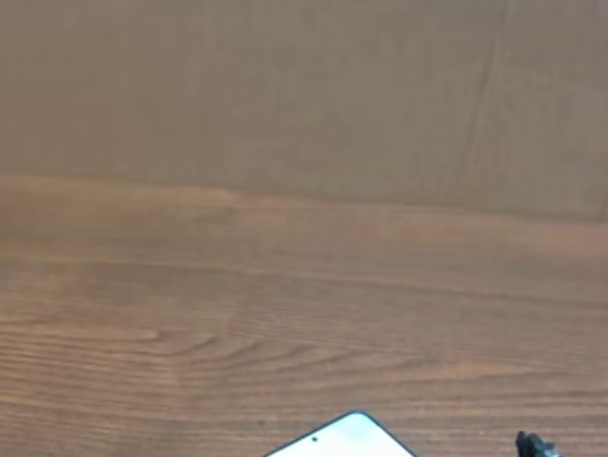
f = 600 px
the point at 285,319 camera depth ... 42.9 centimeters
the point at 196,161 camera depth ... 62.0 centimeters
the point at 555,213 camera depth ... 64.3 centimeters
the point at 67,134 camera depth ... 60.6 centimeters
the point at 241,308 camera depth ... 43.5 centimeters
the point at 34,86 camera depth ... 58.5 centimeters
